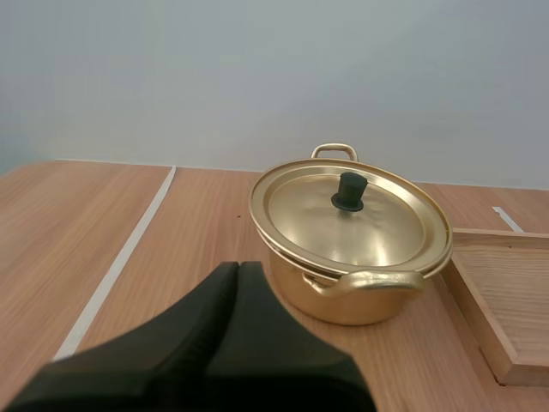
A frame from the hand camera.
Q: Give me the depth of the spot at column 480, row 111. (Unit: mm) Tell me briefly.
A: Maybe 446 mm.
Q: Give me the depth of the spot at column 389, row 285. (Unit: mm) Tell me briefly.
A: Maybe 192 mm.
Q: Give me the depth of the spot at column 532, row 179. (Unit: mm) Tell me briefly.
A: Maybe 500 mm.
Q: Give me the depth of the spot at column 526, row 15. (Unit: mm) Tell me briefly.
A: Maybe 383 mm.
